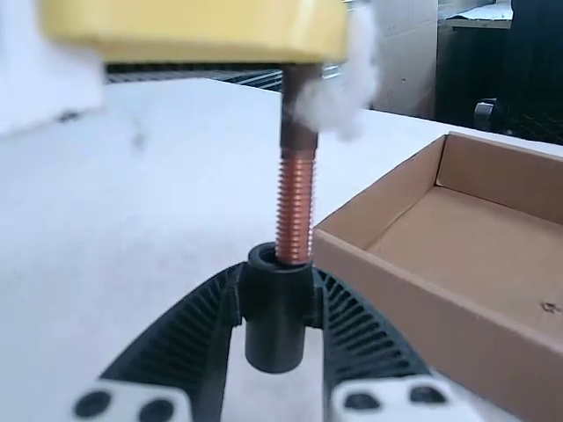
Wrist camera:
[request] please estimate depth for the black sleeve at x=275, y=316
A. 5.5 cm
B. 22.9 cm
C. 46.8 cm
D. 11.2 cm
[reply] D
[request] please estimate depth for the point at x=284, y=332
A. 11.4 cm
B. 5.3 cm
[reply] A
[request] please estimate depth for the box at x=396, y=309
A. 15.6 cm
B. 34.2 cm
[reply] A
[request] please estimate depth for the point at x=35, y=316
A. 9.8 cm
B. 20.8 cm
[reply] B
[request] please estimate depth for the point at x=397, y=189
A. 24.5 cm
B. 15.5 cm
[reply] A
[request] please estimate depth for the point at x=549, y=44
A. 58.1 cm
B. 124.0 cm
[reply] A
